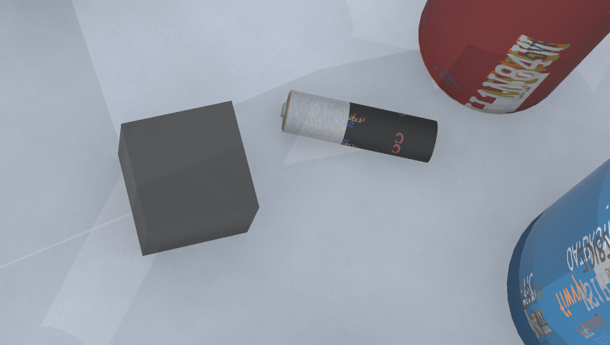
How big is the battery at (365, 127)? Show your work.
Real size ≈ 5.1 cm
Edges: (282, 109), (435, 142)
Size in the image = √((435 − 282)² + (142 − 109)²) = 157 px
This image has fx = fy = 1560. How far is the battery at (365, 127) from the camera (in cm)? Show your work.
Distance from the camera = focal length × real size / size in the image = 1560 × 5.1 / 157 = 50.7 cm
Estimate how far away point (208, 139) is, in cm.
48.0
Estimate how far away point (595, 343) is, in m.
0.46
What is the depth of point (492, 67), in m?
0.49
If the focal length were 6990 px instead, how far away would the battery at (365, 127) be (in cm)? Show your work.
Distance from the camera = focal length × real size / size in the image = 6990 × 5.1 / 157 = 227.1 cm
